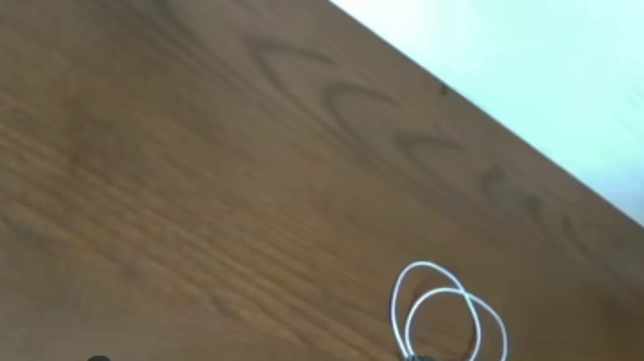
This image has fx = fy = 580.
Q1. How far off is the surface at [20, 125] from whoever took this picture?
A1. ~0.409 m

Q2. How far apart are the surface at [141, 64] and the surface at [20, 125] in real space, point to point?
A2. ~0.114 m

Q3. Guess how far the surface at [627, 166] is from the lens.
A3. ~0.787 m

